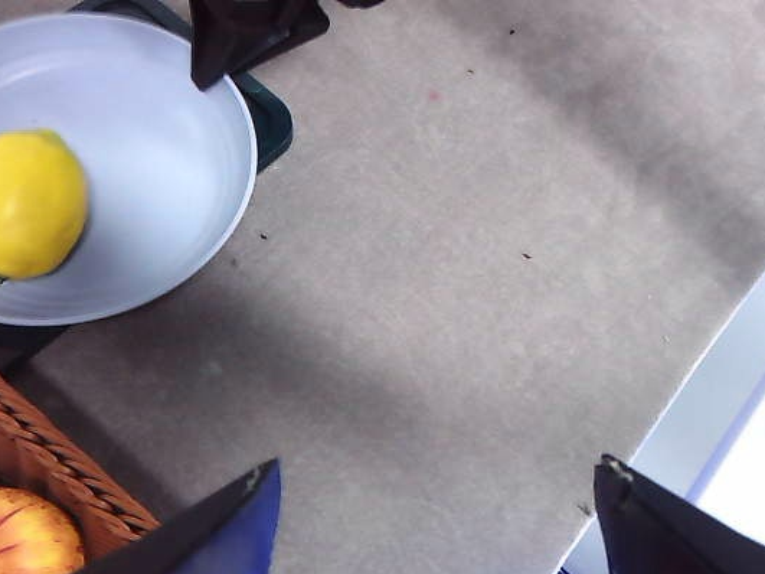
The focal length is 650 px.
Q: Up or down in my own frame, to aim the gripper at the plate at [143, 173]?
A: up
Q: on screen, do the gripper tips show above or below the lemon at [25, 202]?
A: below
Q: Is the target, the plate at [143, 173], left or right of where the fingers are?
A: left
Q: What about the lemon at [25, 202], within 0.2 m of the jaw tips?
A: no
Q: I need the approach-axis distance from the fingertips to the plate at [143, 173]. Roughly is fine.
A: 0.29 m
